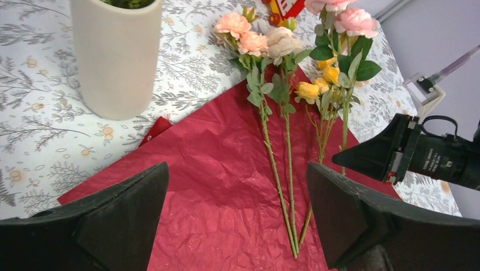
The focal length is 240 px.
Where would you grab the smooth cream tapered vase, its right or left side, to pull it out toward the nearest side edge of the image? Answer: left
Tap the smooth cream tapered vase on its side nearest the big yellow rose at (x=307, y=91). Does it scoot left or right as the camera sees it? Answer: left
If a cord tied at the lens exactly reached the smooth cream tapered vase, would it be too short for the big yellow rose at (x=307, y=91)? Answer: yes
